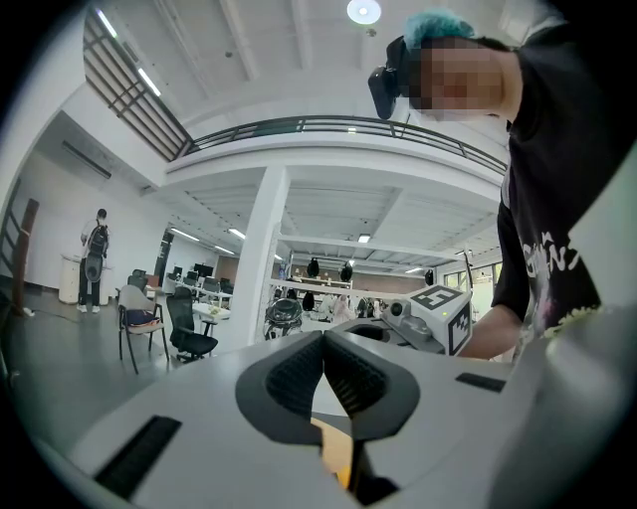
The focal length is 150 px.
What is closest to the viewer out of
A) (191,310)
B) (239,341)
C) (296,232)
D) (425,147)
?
(239,341)

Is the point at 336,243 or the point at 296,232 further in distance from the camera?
the point at 296,232

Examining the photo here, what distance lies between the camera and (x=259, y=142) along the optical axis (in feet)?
4.94

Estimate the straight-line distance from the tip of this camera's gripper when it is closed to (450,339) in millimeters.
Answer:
140

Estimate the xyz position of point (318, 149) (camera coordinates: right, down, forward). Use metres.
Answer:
(-0.023, -1.216, 1.491)

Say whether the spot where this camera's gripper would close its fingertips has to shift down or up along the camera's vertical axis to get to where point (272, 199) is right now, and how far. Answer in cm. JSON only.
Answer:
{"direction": "up", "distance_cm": 62.0}

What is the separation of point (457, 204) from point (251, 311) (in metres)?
3.12

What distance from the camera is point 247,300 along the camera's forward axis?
1181mm

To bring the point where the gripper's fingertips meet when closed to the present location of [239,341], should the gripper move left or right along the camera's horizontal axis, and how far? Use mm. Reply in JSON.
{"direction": "left", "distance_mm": 711}

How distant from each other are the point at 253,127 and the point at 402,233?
144.91 inches

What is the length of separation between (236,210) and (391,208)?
10.310 feet

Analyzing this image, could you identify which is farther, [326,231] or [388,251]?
[326,231]

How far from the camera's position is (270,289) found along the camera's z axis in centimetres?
134.5

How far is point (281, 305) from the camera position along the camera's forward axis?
4.443 ft

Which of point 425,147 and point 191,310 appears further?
point 191,310

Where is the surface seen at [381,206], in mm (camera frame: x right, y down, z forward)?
(1026, -859, 2375)

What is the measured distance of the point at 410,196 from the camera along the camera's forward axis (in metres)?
1.98

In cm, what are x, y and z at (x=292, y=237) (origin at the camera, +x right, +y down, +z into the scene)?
(-27.8, -19.1, 142.4)

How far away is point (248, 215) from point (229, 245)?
249.8 cm

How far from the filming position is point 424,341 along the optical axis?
0.458 feet

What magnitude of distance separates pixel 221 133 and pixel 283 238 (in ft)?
9.11

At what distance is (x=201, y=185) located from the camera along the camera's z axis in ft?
6.07

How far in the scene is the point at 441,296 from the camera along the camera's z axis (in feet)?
0.57

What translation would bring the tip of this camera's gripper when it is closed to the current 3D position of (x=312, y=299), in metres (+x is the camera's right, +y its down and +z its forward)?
(-0.122, 0.491, 1.747)

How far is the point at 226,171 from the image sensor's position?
156.8 centimetres

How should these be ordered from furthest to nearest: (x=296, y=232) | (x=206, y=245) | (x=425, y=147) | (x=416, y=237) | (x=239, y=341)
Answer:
(x=206, y=245) > (x=296, y=232) > (x=416, y=237) > (x=425, y=147) > (x=239, y=341)

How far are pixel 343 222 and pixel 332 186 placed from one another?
1.12 metres
